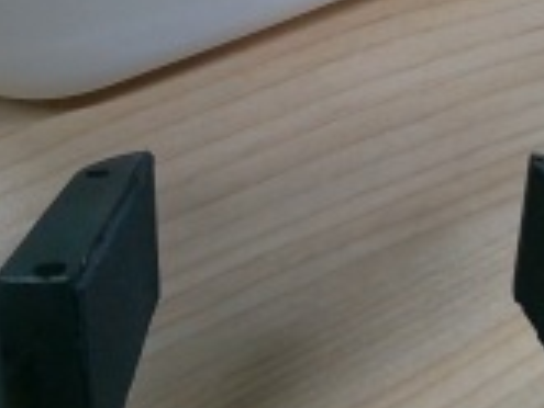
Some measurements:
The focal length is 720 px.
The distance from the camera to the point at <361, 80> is 16.8 centimetres.
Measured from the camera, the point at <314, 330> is 14.0 centimetres away.
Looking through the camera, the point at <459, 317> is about 14.5 centimetres away.
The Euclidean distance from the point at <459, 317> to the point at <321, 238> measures 3.2 centimetres.
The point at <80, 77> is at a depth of 14.2 centimetres.
